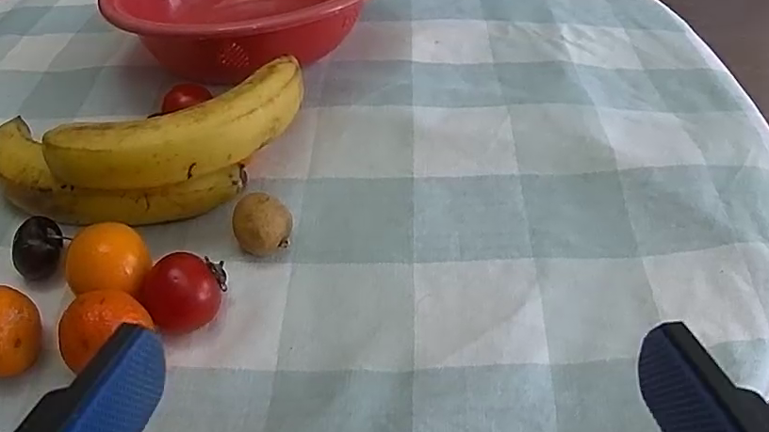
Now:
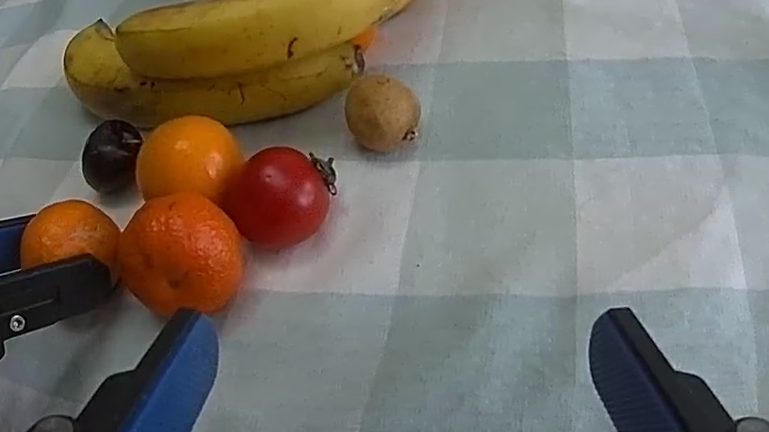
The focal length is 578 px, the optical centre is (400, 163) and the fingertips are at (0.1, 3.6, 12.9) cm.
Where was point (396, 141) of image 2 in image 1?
[273, 248]
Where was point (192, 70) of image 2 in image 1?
[109, 183]
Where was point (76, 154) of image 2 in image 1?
[4, 243]
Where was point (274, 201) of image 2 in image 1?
[179, 297]
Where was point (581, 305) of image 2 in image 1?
[417, 378]
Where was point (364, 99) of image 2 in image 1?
[248, 214]
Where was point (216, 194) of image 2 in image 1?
[133, 289]
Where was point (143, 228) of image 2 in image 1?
[80, 318]
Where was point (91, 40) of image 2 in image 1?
[14, 139]
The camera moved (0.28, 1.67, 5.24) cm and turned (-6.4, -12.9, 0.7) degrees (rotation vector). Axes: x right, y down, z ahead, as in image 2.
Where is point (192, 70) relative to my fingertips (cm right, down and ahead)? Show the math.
Same point in image 1: (109, 183)
Lens distortion: too large to triangulate
Depth: about 19.2 cm
Right of the camera: about -7.3 cm
Down from the camera: about -3.3 cm
Offset = (right, down, depth) - fingertips = (-7.3, -3.3, 19.2) - (0.1, 3.6, 12.9) = (-7.4, -6.9, 6.3) cm
Between the fingers? no
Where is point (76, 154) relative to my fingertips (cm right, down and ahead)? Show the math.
Same point in image 1: (4, 243)
Lens distortion: too large to triangulate
Depth: about 23.7 cm
Right of the camera: about -15.0 cm
Down from the camera: about -0.4 cm
Offset = (right, down, depth) - fingertips = (-15.0, -0.4, 23.7) - (0.1, 3.6, 12.9) = (-15.1, -4.0, 10.8) cm
Between the fingers? no
